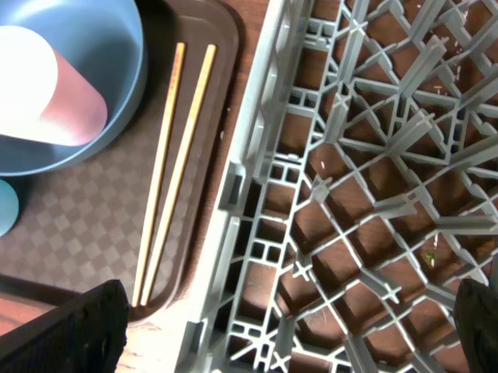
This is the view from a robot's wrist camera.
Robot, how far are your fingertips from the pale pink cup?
0.233 m

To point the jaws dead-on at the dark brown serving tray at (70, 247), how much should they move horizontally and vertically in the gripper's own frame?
left by 0.192 m, then down by 0.103 m

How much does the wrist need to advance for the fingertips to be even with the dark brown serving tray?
0.175 m

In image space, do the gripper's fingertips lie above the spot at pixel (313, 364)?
yes

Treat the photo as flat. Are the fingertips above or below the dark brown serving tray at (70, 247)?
below

